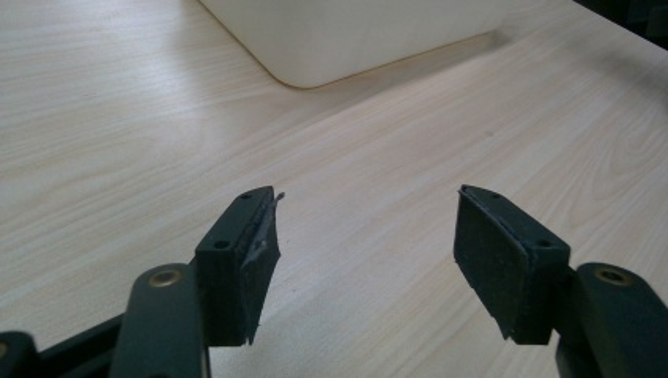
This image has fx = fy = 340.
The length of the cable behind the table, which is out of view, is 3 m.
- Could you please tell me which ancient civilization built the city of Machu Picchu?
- Machu Picchu was built by the Inca civilization.
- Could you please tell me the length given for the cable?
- It is 3 m.
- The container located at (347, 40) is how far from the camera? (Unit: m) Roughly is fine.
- 0.22 metres
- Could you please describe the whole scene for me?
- Two black gripper fingers reach in from the bottom of the view, held apart over a pale wood-grain surface. Near the top is the lower part of an off-white object with a rounded corner, which looks like a bin or box. A dark area is visible in the top right corner.
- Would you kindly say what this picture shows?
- It shows an open black gripper above a light wood-grain surface, with part of an off-white, round-cornered object behind it.
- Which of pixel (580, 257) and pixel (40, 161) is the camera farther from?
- pixel (580, 257)
